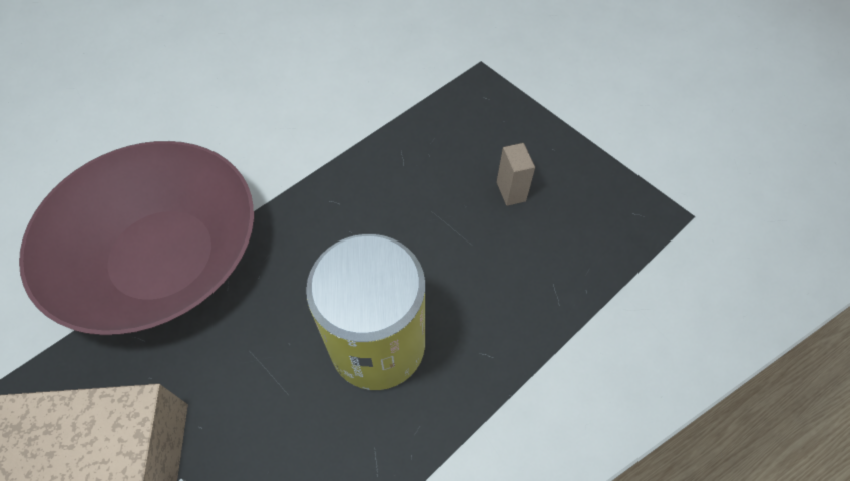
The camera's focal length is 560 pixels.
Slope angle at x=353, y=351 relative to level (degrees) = 90
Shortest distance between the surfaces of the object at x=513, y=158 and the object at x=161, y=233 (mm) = 212
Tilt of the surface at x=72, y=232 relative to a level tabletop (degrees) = 42
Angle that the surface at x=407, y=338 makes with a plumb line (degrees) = 0
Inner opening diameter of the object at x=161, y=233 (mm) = 170
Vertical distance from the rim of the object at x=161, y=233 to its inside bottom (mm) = 41
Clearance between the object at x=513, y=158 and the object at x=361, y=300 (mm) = 135
